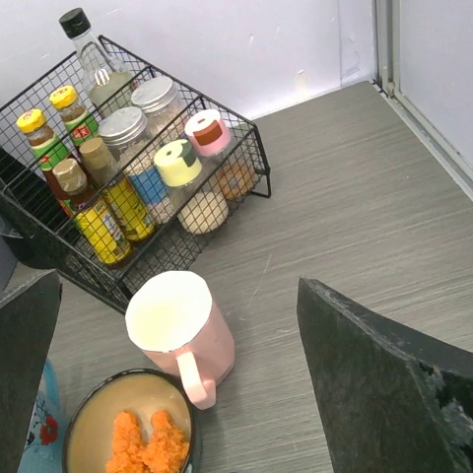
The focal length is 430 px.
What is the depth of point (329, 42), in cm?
68.5
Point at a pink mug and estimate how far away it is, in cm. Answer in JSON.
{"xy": [177, 329], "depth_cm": 36.1}
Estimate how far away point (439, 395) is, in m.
0.068
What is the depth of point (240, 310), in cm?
48.3
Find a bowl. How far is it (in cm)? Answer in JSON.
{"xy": [140, 391], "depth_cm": 41.0}
